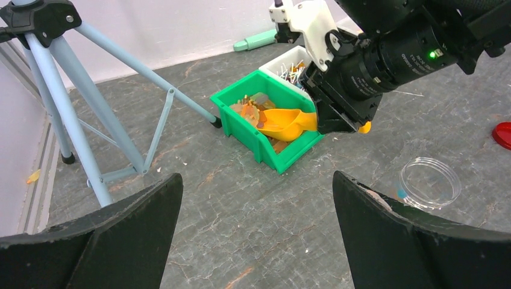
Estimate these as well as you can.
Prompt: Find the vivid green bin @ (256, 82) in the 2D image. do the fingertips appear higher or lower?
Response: The fingertips are lower in the 2D image.

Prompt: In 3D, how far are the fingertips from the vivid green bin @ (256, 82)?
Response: 389mm away.

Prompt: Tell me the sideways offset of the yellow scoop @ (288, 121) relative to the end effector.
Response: 55mm to the right, roughly.

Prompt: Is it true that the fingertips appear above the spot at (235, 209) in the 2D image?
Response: Yes.

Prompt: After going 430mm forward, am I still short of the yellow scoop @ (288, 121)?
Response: no

